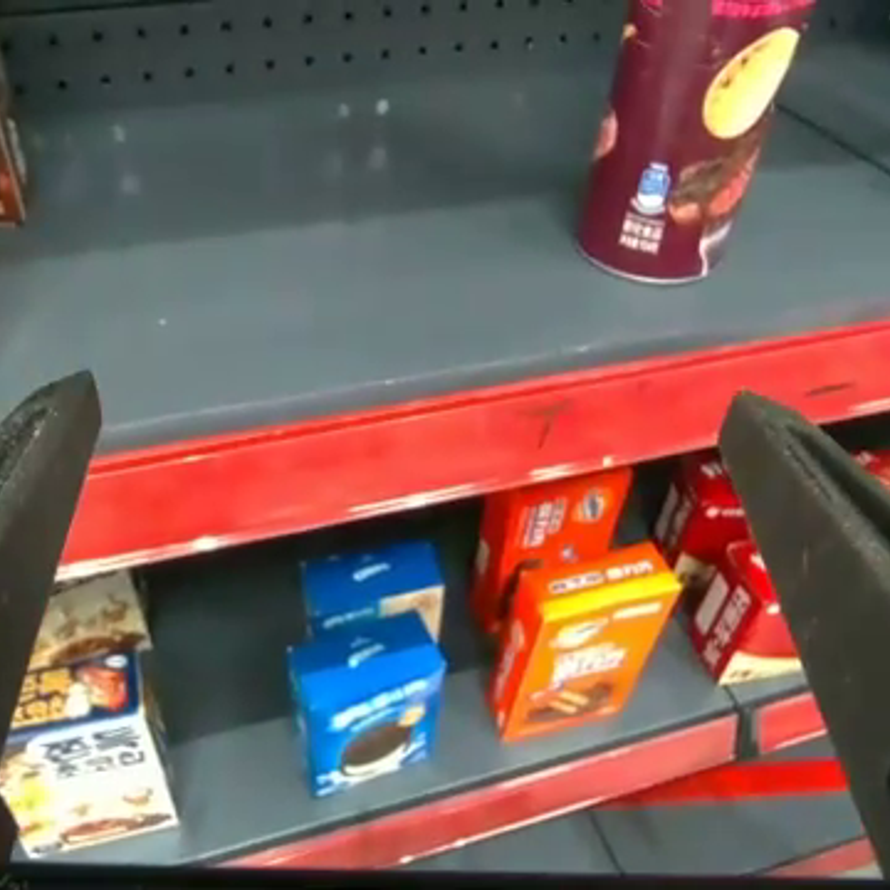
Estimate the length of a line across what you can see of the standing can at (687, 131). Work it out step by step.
Actual span: about 6.1 cm
Endpoints: (608, 113), (760, 148)
Span in pixels = sqrt((760 - 608)^2 + (148 - 113)^2) = 156 px
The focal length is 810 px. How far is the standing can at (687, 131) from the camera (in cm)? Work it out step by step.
Depth = focal length * actual span / span in pixels = 810 * 6.1 / 156 = 31.7 cm
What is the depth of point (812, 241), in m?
0.39
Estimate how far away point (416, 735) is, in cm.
58.7
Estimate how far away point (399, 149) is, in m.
0.45
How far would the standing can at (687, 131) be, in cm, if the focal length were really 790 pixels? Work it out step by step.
Depth = focal length * actual span / span in pixels = 790 * 6.1 / 156 = 30.9 cm
